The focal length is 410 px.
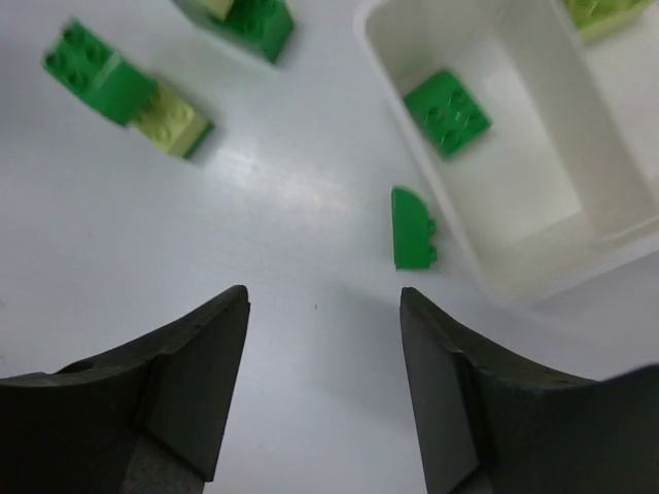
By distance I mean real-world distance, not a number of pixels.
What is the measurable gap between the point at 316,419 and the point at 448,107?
211 millimetres

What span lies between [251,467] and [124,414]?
24.5cm

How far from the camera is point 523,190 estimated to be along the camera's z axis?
0.816 ft

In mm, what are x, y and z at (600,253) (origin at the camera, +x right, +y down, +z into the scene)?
(109, 4, 166)

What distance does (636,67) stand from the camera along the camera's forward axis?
0.777 feet

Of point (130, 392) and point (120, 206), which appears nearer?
point (130, 392)

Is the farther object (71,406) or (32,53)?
(32,53)

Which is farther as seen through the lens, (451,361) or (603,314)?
(603,314)

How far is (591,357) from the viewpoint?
24.7cm

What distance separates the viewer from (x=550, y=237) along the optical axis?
24.2 cm

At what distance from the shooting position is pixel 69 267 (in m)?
0.286

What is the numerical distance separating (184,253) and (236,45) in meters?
0.142

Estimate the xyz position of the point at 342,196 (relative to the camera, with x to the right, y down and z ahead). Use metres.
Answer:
(0.002, -0.031, 0.262)

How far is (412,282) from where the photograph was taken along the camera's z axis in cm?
25.9

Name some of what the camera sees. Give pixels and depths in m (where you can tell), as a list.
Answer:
- pale lime brick (608, 12)
- dark green brick (447, 111): 0.217 m
- white tray (535, 283): 0.168 m

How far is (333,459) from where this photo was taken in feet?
0.880

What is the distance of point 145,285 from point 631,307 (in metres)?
0.315

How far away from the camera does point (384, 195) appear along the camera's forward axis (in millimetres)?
259
